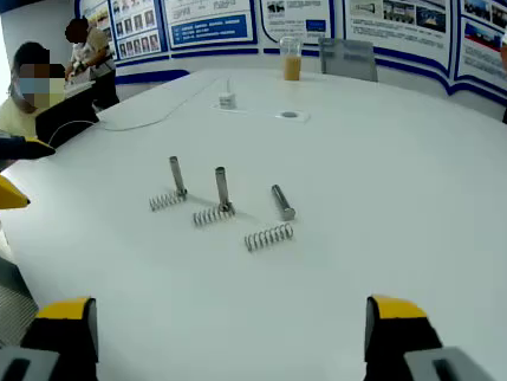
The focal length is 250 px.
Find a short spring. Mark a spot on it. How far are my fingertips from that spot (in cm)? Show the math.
Where the fingertips would meet: at (240, 297), depth ≈ 12.5 cm
Short spring: at (281, 233), depth ≈ 26.4 cm
Forward = object depth - fingertip depth = 26.4 - 12.5 = 13.9 cm
Right of the fingertips ≈ 4.9 cm
Down from the fingertips ≈ -0.8 cm
Distance = √(forward² + right² + down²) = √(13.9² + 4.9² + (-0.8)²) = 14.8 cm
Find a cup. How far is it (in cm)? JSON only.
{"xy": [290, 44], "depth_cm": 80.3}
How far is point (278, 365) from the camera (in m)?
0.153
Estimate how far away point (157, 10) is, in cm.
244.9
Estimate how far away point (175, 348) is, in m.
0.170
